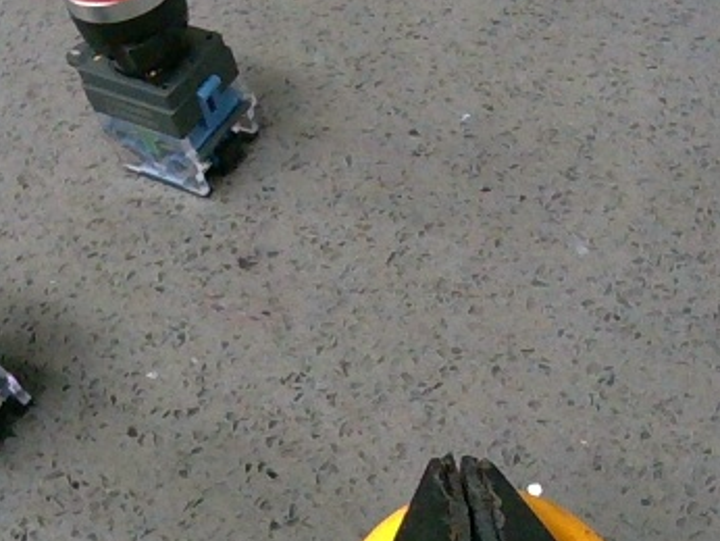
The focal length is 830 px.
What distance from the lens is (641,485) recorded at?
18.5cm

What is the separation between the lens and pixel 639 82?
0.844 ft

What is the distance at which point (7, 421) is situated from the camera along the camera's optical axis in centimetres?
21.1

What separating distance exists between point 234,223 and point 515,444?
10.3 cm

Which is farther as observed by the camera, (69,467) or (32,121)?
(32,121)

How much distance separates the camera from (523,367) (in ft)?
0.674

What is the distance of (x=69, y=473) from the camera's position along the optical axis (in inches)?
7.95

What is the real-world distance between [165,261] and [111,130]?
0.142 feet

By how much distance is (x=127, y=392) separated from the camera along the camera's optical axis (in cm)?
21.3

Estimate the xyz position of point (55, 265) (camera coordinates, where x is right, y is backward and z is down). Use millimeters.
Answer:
(-89, -241, -1)

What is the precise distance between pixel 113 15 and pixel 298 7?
106mm

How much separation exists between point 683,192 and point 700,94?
4.0 cm

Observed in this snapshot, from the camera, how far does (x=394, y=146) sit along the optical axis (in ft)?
0.831

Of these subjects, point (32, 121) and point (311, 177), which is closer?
point (311, 177)

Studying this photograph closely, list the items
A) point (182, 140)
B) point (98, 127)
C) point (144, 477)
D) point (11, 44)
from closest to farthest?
point (144, 477) → point (182, 140) → point (98, 127) → point (11, 44)

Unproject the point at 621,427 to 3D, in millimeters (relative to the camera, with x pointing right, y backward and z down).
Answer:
(61, -194, 37)

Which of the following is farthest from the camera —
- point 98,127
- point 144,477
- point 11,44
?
point 11,44

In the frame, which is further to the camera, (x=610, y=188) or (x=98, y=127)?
(x=98, y=127)

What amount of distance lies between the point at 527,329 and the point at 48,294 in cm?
13.3

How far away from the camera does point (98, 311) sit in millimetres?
229

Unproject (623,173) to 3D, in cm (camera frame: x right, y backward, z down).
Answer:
(7.5, -23.7, -2.8)

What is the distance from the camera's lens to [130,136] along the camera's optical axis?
244 millimetres

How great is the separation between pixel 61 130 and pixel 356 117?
0.321 feet
